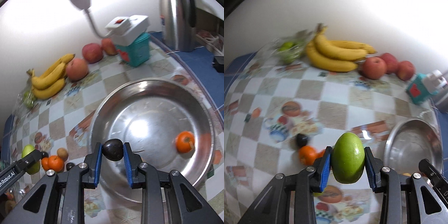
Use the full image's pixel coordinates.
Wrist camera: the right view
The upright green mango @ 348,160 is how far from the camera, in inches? 3.5
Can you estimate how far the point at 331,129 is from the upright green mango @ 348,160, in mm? 134
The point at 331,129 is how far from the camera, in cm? 22.0
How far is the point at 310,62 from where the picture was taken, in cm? 31.8
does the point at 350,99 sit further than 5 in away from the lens yes
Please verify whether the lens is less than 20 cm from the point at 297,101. no
